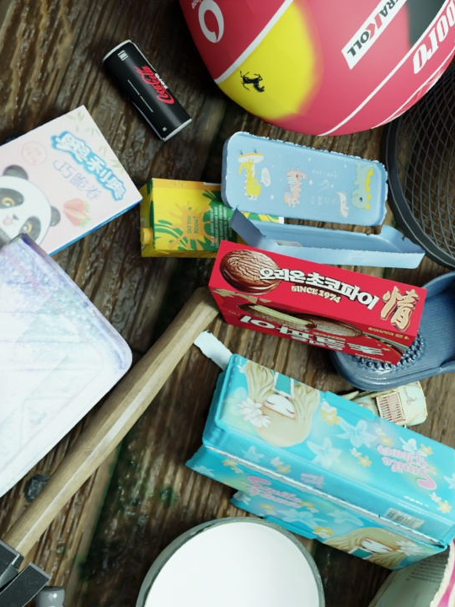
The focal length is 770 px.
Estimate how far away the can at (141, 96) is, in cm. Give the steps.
Opposite edges: (113, 48), (178, 133)
Real span ≈ 8.9 cm
Span in pixels = √((178 − 113)² + (133 − 48)²) = 107 px
Depth = focal length × real span ÷ span in pixels = 770 × 8.9 ÷ 107 = 64.0 cm
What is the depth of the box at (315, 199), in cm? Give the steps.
Opposite edges: (225, 204), (420, 248)
Real span ≈ 17.5 cm
Span in pixels = √((420 − 225)² + (248 − 204)²) = 200 px
Depth = focal length × real span ÷ span in pixels = 770 × 17.5 ÷ 200 = 67.4 cm
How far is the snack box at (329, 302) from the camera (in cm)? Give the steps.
Opposite edges: (209, 279), (419, 330)
Real span ≈ 17.2 cm
Span in pixels = √((419 − 209)² + (330 − 279)²) = 216 px
Depth = focal length × real span ÷ span in pixels = 770 × 17.2 ÷ 216 = 61.3 cm
